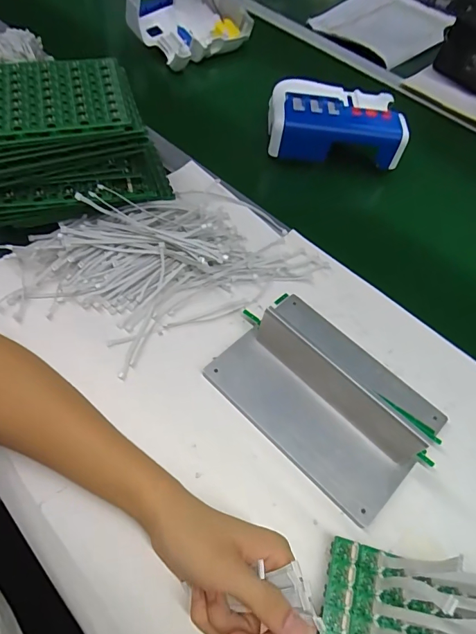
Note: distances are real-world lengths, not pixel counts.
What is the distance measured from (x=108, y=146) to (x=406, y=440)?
1.369ft

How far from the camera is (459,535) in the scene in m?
0.321

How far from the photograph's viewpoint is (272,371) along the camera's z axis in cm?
37.7

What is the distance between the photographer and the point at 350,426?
35.4 centimetres

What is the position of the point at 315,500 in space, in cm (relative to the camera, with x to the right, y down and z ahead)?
(6.7, 16.3, 32.4)

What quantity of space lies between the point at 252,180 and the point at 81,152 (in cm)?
27.3

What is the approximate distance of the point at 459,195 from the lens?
0.783 metres

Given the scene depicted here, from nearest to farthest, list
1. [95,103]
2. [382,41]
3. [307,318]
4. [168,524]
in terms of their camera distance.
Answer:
[168,524] < [307,318] < [95,103] < [382,41]

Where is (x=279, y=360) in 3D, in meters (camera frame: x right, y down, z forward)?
(0.040, 0.046, 0.378)

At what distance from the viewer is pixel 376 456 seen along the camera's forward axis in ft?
1.117

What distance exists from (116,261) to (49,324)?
101 mm

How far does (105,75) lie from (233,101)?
1.123ft

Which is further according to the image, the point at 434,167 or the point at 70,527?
the point at 434,167

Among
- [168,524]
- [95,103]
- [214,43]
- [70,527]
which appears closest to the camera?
[168,524]

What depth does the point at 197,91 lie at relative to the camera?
767mm

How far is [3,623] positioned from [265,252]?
48.0 centimetres

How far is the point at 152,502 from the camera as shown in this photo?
0.850ft

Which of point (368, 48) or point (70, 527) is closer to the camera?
point (70, 527)

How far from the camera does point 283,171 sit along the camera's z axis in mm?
606

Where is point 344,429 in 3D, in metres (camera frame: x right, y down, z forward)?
(0.098, 0.107, 0.351)

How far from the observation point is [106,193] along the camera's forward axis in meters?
0.441

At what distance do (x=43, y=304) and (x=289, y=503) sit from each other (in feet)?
1.064

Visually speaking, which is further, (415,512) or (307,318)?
(307,318)
